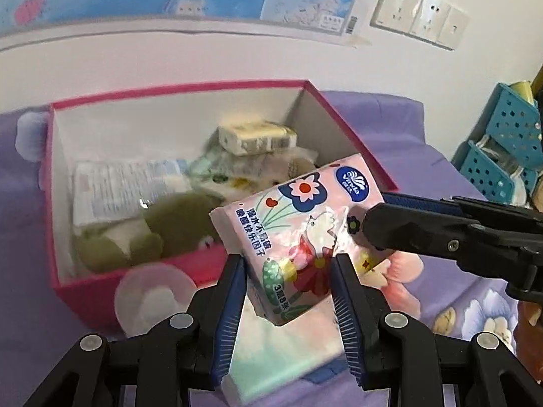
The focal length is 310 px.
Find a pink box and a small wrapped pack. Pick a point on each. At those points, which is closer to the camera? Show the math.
Pink box: pixel (60, 212), depth: about 18.3 cm
Small wrapped pack: pixel (256, 138), depth: about 31.8 cm
Depths: 18.3 < 31.8
Closer: pink box
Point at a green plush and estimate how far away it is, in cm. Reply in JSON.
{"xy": [168, 227], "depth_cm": 22.0}
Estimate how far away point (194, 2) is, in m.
0.289
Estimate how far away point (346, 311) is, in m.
0.090
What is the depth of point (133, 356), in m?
0.064
